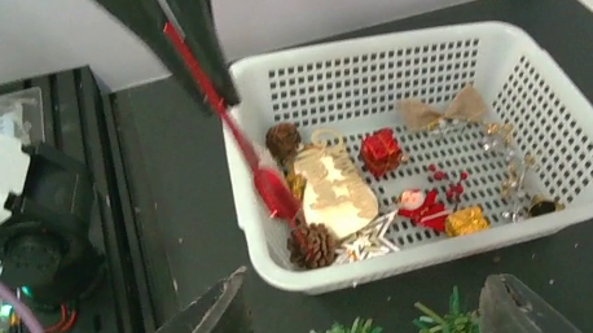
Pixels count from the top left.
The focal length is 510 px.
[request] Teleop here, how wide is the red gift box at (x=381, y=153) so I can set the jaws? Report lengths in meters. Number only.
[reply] 0.040
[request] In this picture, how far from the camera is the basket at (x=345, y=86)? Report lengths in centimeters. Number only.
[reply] 57.6
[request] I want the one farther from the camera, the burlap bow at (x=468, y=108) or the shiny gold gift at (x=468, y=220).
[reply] burlap bow
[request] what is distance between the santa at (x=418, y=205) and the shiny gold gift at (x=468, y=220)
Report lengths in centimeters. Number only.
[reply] 5.3
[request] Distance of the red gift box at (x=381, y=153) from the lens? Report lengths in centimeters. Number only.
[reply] 53.5
